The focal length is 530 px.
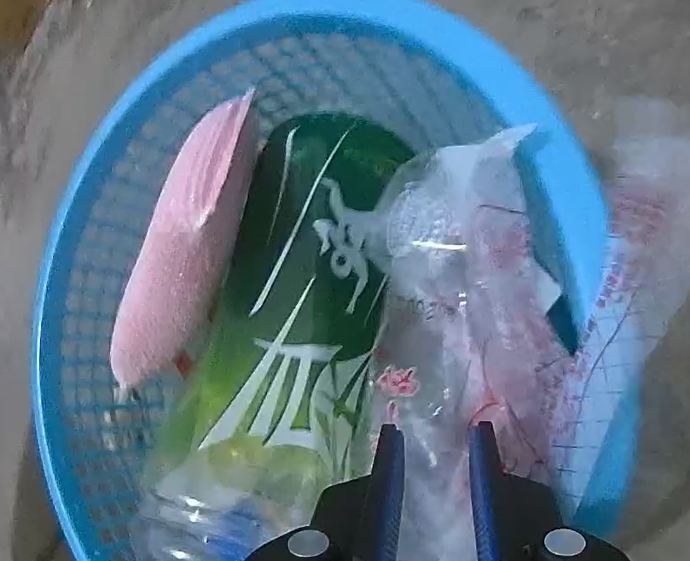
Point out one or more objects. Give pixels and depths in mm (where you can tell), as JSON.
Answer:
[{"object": "clear plastic wrapper", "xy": [675, 233]}, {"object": "green bottle", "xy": [291, 310], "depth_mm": 151}]

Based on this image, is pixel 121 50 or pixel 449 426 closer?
pixel 449 426

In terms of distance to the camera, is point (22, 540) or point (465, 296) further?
point (22, 540)

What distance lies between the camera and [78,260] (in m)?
0.23

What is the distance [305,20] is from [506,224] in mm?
98

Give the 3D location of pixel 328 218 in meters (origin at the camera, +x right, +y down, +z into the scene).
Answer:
(-0.005, -0.020, 0.166)

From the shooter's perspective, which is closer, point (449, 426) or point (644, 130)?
point (449, 426)

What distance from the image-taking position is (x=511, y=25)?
0.34 meters

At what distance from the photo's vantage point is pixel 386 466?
3.85 inches

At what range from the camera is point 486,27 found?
1.150ft

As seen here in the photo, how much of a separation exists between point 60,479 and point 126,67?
59.9 cm

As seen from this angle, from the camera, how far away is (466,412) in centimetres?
11.4

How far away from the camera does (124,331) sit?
0.18 meters

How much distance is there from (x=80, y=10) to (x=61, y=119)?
0.27m

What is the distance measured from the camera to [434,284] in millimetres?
127

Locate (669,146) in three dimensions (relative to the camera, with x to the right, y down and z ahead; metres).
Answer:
(0.194, -0.086, 0.268)

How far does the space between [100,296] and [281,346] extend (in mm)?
136

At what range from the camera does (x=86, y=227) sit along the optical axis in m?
0.23
